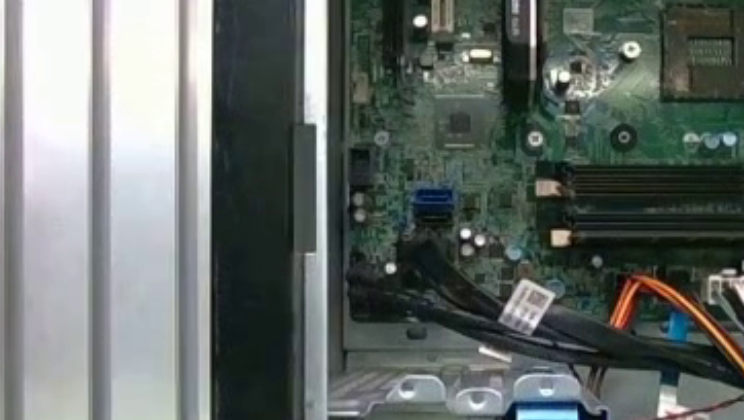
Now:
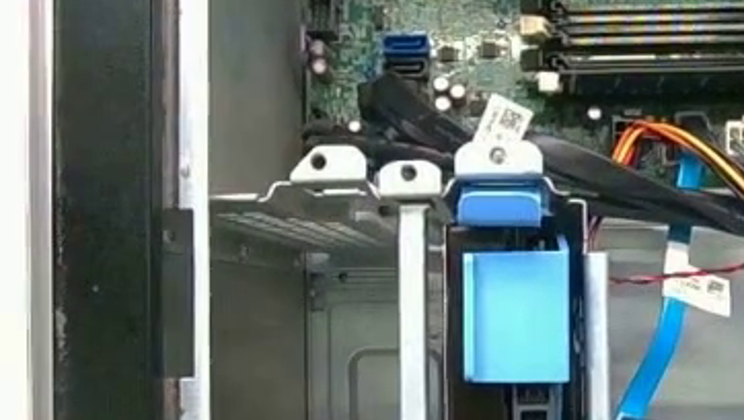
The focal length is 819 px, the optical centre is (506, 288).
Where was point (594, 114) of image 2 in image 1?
[597, 261]
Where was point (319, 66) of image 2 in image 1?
[360, 216]
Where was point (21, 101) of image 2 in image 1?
[84, 227]
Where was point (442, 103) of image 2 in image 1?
[467, 250]
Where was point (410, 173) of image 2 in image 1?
[478, 398]
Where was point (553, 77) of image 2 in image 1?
[564, 234]
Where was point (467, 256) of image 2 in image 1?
out of view
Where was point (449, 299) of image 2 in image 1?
out of view
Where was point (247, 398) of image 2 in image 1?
out of view
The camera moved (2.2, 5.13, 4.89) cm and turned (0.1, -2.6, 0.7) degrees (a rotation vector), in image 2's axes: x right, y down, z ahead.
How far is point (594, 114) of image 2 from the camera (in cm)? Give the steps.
Same point in image 1: (597, 261)
Lens distortion: small
Without the rotation = (597, 261) rotated by (-0.1, 2.6, -0.7) degrees = (635, 261)
Disparity in y = 261 - 114 = 147 px
Pixels from centre = 261 - 288 = -27 px
Depth = (focal length × move down - pixels from centre × move ahead) / disparity = (819 × 5.13 - (-27) × 4.89) / 147 = (4201.47 - (-132.03)) / 147 = 4333.5 / 147 = 29.5 cm
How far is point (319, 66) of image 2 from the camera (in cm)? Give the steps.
Same point in image 1: (360, 216)
Lens distortion: small
Without the rotation = (360, 216) rotated by (-0.1, 2.6, -0.7) degrees = (397, 219)
Disparity in y = 219 - 66 = 153 px
Pixels from centre = 219 - 288 = -69 px
Depth = (focal length × move down - pixels from centre × move ahead) / disparity = (819 × 5.13 - (-69) × 4.89) / 153 = (4201.47 - (-337.41)) / 153 = 4538.88 / 153 = 29.7 cm
